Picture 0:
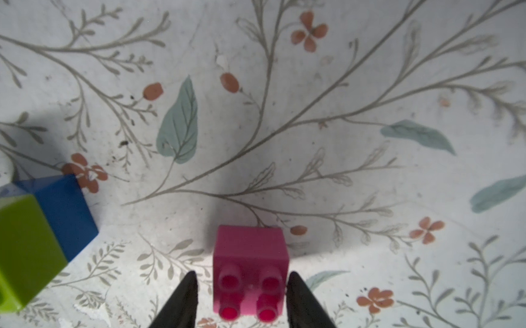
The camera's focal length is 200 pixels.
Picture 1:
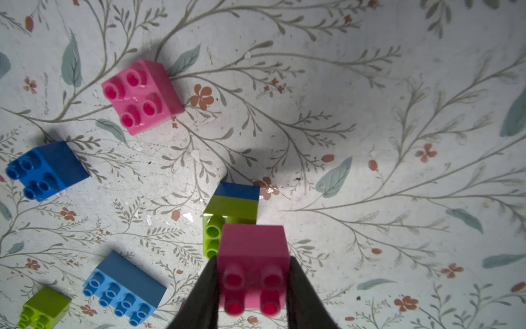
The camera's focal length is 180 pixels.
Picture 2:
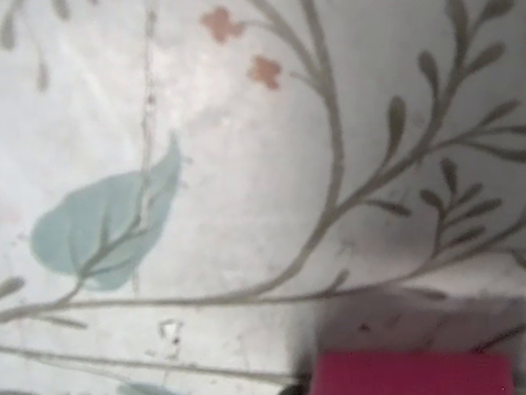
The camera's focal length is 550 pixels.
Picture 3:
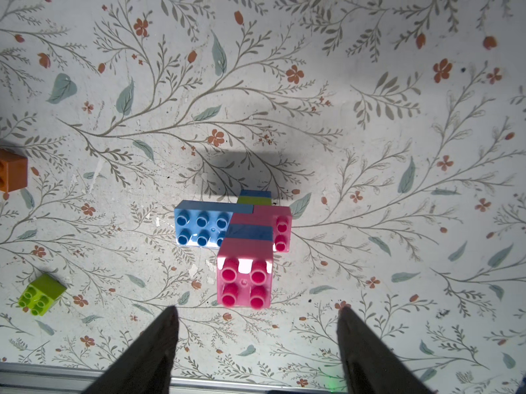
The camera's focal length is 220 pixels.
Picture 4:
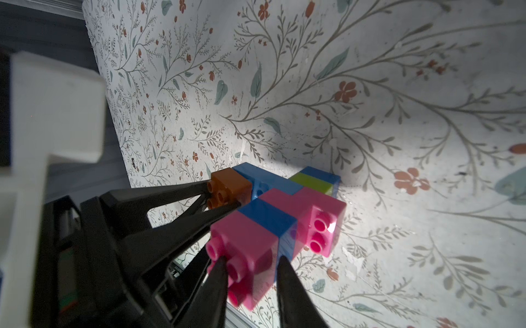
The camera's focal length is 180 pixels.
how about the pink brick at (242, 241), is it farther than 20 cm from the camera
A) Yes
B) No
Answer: B) No
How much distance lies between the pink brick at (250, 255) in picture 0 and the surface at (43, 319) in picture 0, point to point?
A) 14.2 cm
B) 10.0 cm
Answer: A) 14.2 cm
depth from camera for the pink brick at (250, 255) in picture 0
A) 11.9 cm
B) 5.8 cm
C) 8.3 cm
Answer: C) 8.3 cm
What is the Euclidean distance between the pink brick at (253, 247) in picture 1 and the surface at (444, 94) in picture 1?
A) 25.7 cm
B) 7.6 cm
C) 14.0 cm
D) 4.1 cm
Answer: C) 14.0 cm
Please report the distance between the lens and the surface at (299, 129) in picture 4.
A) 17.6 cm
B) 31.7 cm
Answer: A) 17.6 cm
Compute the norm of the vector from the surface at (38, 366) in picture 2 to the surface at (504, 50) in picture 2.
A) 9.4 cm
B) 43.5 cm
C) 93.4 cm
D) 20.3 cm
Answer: A) 9.4 cm
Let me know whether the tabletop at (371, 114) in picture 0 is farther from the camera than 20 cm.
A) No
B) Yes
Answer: A) No
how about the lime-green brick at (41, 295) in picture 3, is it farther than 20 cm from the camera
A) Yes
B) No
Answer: A) Yes
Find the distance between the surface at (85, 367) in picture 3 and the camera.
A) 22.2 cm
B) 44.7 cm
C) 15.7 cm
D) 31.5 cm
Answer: D) 31.5 cm
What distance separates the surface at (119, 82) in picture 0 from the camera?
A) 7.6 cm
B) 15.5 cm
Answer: A) 7.6 cm
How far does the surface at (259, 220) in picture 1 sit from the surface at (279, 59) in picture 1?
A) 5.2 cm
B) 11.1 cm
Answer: B) 11.1 cm
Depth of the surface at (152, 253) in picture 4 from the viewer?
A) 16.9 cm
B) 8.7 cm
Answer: B) 8.7 cm
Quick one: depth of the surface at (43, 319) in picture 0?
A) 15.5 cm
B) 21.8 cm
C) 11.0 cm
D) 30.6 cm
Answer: C) 11.0 cm
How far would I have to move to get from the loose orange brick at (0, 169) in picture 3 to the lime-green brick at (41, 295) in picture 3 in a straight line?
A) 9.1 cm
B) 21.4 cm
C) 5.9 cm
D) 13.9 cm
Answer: D) 13.9 cm
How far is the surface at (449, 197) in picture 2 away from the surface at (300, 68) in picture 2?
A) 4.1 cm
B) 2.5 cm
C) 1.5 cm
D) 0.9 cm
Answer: B) 2.5 cm
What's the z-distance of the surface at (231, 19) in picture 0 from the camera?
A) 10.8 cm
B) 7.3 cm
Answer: B) 7.3 cm
